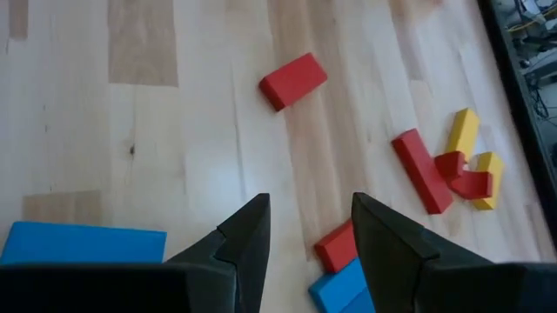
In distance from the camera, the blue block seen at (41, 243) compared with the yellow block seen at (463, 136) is closer.
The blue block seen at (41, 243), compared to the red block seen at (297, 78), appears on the left side in the image.
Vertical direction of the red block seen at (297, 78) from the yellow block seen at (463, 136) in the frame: up
